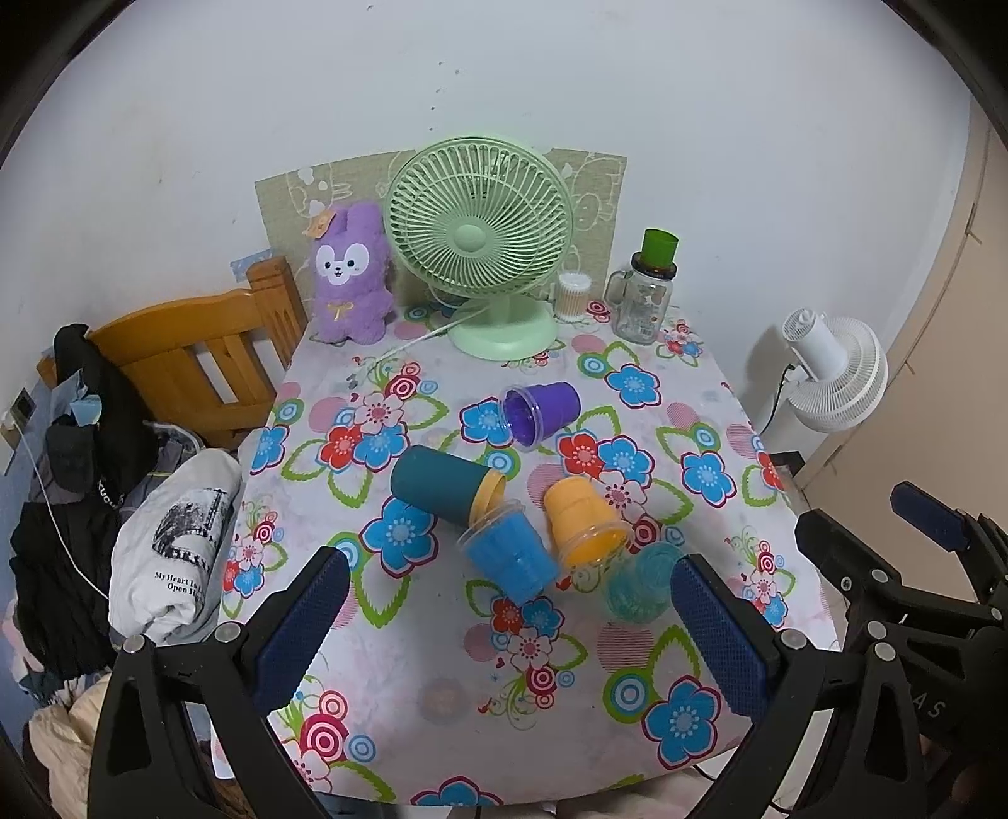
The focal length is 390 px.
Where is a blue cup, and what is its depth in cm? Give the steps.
Position in the image: (512, 555)
Opposite edges: (485, 520), (537, 595)
Apparent span = √((537 - 485)² + (595 - 520)²) = 91 px
Actual span ≈ 7.8 cm
Depth = focal length × actual span / apparent span = 390 × 7.8 / 91 = 33.4 cm
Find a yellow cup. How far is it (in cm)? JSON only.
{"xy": [586, 520], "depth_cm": 33.5}
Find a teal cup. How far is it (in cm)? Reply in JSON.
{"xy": [640, 583], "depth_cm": 28.7}
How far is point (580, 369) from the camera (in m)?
0.560
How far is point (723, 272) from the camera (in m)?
0.650
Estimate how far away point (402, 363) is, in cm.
56.0
